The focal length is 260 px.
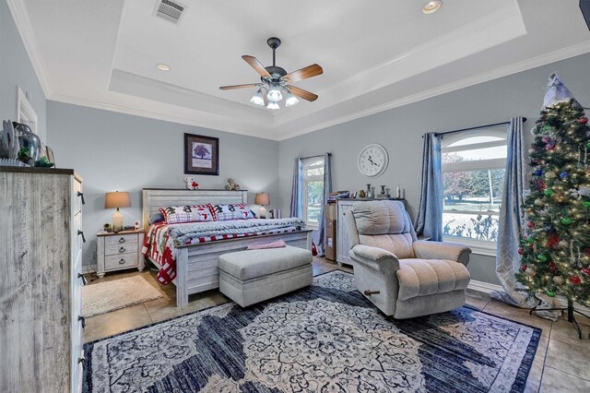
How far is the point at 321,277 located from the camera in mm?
3723

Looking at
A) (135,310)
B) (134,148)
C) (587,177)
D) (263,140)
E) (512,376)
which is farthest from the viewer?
(263,140)

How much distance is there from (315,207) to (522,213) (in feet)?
11.6

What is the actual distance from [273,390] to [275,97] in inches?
112

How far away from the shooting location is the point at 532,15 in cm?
224

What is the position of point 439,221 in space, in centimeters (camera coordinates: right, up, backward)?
(198, -35, -355)

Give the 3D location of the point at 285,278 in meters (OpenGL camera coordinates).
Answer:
(-0.11, -0.93, -2.97)

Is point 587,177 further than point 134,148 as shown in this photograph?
No

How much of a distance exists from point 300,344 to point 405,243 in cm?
171

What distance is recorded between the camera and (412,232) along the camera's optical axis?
129 inches

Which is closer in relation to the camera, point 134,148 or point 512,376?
point 512,376

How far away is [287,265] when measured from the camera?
297 cm

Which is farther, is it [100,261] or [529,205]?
[100,261]

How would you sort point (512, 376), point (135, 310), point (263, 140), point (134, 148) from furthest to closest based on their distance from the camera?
point (263, 140) → point (134, 148) → point (135, 310) → point (512, 376)

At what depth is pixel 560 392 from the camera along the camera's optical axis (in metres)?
1.58

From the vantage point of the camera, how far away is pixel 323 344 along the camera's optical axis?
2082 millimetres

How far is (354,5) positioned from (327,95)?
6.46 feet

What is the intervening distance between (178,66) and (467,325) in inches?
179

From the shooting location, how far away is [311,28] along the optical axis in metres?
2.78

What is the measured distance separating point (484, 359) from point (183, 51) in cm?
427

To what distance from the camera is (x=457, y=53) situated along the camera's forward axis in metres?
2.91

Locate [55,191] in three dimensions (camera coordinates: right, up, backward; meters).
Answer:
(-1.03, 0.02, -1.12)

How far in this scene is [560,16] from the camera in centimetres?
224
